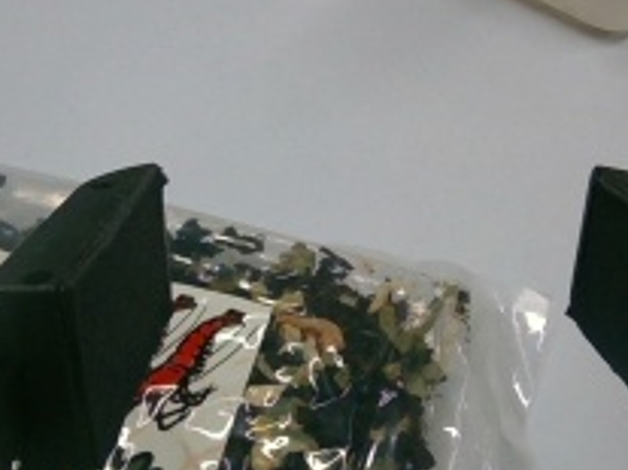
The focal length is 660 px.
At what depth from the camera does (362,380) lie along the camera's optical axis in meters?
0.183

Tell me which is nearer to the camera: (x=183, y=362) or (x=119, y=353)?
(x=119, y=353)

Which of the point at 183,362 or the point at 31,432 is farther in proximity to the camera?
the point at 183,362

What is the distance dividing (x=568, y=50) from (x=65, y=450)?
364 mm

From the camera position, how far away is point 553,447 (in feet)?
0.644

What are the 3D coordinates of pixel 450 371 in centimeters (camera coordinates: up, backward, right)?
(-4.1, -19.8, 4.1)

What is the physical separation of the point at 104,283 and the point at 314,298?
0.126 meters

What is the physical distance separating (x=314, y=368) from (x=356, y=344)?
17mm

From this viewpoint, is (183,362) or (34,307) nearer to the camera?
(34,307)

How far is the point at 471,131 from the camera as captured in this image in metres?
0.303

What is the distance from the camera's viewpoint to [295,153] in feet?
0.914

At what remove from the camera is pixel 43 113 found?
0.278m

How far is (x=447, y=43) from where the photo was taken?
1.173 feet

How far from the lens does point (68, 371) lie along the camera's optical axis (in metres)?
0.074

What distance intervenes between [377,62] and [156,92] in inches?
4.44

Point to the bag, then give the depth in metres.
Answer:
[298, 456], 0.161 metres

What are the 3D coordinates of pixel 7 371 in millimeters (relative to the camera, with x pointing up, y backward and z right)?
(-15, -75, -34)

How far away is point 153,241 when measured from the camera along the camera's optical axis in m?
0.098
